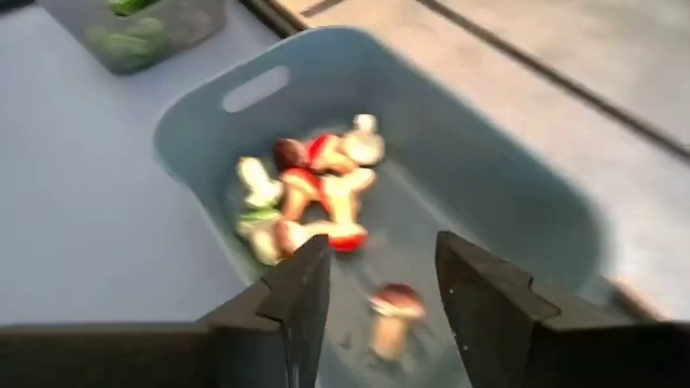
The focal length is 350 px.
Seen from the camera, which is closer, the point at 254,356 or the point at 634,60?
the point at 254,356

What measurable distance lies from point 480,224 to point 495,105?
133.7cm

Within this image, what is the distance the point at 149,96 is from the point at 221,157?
14.3 cm

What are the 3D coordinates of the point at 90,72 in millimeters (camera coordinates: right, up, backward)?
(-248, 120, -339)

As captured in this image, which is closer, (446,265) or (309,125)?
(446,265)

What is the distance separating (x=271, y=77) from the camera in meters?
0.230

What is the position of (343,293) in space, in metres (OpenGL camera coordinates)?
(0.000, -0.061, -0.217)

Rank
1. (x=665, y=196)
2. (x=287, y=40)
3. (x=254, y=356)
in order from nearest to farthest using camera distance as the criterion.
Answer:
(x=254, y=356) < (x=287, y=40) < (x=665, y=196)

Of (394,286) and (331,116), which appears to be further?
(331,116)

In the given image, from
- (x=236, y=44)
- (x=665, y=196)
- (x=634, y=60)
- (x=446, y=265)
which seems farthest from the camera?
(x=634, y=60)

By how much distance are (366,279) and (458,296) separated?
0.138 metres

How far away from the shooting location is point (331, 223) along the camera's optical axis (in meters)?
0.230

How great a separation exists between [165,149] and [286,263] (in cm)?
14.4

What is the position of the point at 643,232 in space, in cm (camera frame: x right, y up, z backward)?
(93.6, -11.5, -107.8)

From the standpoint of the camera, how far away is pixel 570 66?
148.3 cm

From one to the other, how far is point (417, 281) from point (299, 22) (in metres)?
0.270

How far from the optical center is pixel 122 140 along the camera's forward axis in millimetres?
292

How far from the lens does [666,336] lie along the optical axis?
36 millimetres

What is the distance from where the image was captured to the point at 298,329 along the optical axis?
6.8 cm

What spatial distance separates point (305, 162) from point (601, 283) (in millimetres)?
179

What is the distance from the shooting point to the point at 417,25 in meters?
1.672

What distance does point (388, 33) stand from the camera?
1643 mm

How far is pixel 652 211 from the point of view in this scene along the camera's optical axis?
111.3 cm
